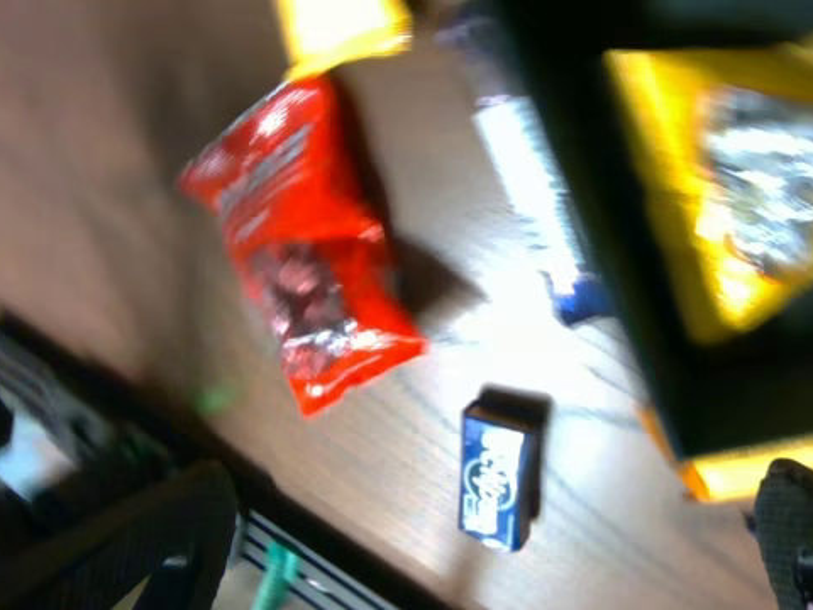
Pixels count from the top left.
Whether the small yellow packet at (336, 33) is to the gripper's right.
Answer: No.
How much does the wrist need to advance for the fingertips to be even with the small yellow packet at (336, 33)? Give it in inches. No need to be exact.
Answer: 8 in.
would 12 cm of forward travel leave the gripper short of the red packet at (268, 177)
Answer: Yes.
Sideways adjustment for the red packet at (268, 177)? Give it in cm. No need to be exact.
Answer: 11 cm left.
